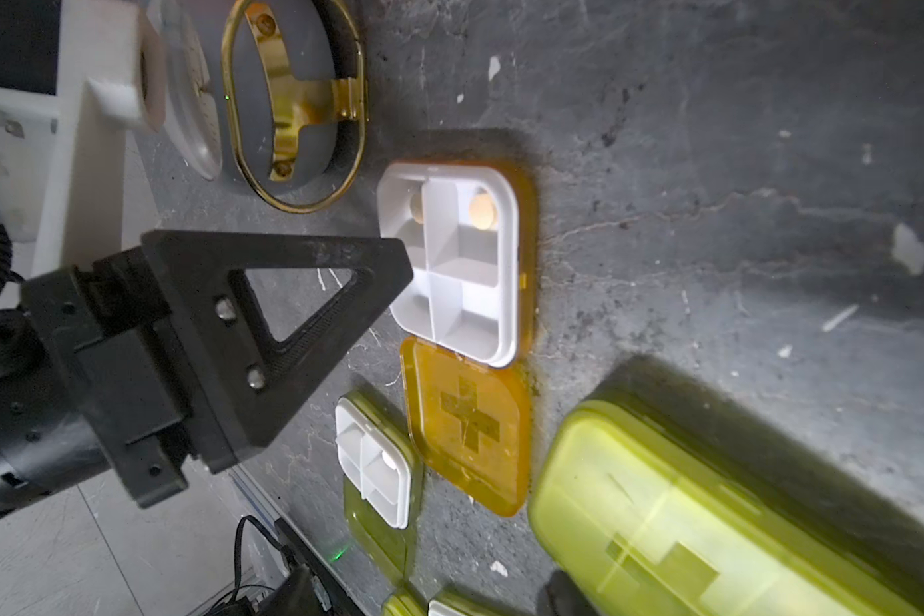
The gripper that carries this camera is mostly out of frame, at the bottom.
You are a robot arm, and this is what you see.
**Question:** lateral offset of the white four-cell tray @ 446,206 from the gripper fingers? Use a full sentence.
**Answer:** To be in line with the white four-cell tray @ 446,206, the fingertips should slide 3 mm right.

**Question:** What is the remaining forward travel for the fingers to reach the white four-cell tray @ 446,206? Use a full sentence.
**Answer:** The remaining forward travel before the fingers are even with the white four-cell tray @ 446,206 is 94 mm.

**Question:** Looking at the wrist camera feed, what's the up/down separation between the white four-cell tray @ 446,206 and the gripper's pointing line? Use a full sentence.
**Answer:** In the end effector frame, the vertical misalignment between the approach axis and the white four-cell tray @ 446,206 is 55 mm up.

